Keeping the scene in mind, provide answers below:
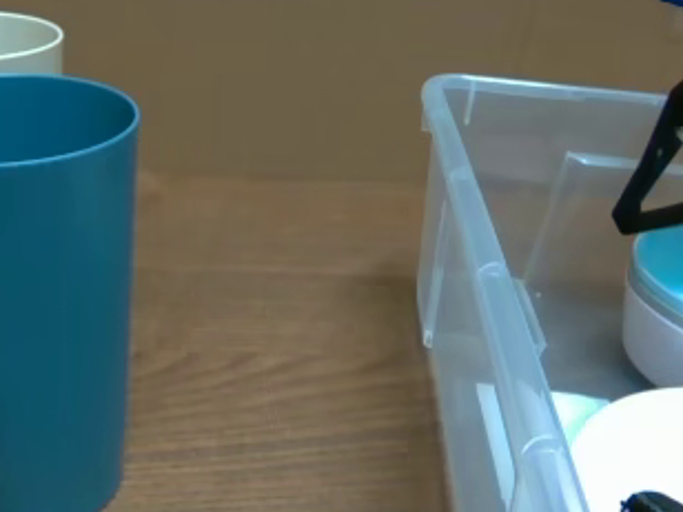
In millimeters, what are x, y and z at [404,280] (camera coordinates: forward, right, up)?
(493, 41, -16)

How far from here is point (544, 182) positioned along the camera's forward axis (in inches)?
17.65

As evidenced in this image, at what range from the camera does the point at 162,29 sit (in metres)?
0.551

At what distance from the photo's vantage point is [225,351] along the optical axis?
40.2 centimetres

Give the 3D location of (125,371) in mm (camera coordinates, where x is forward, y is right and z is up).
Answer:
(278, -86, -46)

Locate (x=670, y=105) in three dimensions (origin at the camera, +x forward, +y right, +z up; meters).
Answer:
(0.346, 0.149, 0.069)

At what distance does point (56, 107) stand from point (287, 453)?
0.186m

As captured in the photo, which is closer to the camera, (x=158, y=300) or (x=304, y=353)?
(x=304, y=353)

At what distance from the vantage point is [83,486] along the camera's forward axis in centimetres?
27.7

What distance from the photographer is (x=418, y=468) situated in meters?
0.342

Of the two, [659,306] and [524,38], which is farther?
[524,38]

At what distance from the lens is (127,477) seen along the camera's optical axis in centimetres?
31.2

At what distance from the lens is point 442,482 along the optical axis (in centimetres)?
33.7

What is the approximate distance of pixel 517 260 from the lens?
0.473m

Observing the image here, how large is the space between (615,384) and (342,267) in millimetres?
183

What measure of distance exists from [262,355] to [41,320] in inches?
7.46

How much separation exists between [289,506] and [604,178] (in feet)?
0.908

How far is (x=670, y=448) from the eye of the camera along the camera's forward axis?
1.090 ft

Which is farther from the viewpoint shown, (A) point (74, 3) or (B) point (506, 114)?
(A) point (74, 3)

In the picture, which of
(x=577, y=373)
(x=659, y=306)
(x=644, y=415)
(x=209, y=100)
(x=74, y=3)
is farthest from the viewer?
(x=209, y=100)

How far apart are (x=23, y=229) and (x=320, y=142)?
426mm

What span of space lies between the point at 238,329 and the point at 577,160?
225mm

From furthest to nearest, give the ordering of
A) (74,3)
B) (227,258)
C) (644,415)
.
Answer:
1. (74,3)
2. (227,258)
3. (644,415)
